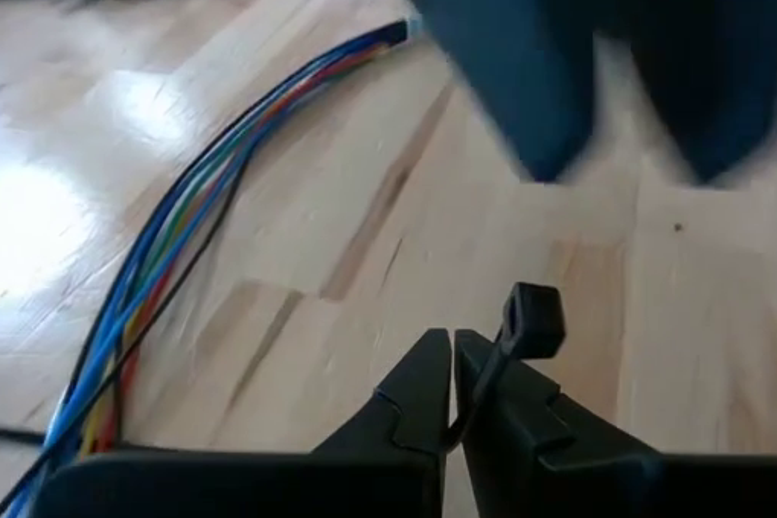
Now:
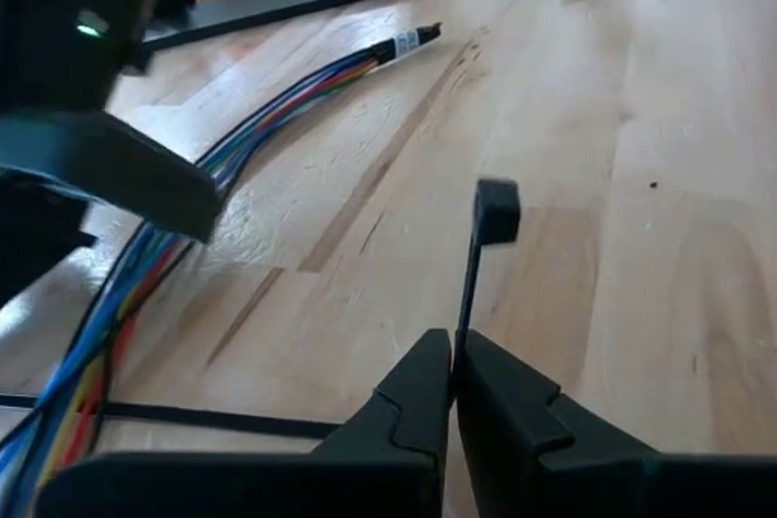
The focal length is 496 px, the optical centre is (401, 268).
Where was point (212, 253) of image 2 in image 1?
[223, 269]
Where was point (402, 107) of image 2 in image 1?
[416, 105]
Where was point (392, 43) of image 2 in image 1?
[404, 25]
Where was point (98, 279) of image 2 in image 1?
[96, 291]
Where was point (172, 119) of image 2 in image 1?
[161, 92]
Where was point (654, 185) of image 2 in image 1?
[678, 227]
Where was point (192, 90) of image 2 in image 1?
[182, 55]
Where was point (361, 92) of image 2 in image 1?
[370, 81]
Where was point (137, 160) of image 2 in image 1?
moved
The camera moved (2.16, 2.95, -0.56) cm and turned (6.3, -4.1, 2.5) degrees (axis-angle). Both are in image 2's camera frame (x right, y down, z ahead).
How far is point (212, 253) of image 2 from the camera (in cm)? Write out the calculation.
Match in image 1: (223, 269)
Lens distortion: small
Corrected for the turn = (223, 269) rotated by (-6.3, 4.1, -2.5) degrees = (262, 330)
Parallax in y = 330 - 253 = 77 px
Pixels from centre = 330 - 268 = 62 px
Depth = (focal length * move down - pixels from centre * move ahead) / parallax = (496 * 2.95 - 62 * (-0.56)) / 77 = (1463.2 - (-34.72)) / 77 = 1497.92 / 77 = 19.5 cm
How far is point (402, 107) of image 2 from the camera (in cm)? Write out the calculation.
Match in image 1: (416, 105)
Lens distortion: small
Corrected for the turn = (416, 105) rotated by (-6.3, 4.1, -2.5) degrees = (445, 162)
Parallax in y = 162 - 107 = 55 px
Pixels from centre = 162 - 268 = -106 px
Depth = (focal length * move down - pixels from centre * move ahead) / parallax = (496 * 2.95 - (-106) * (-0.56)) / 55 = (1463.2 - 59.36) / 55 = 1403.84 / 55 = 25.5 cm
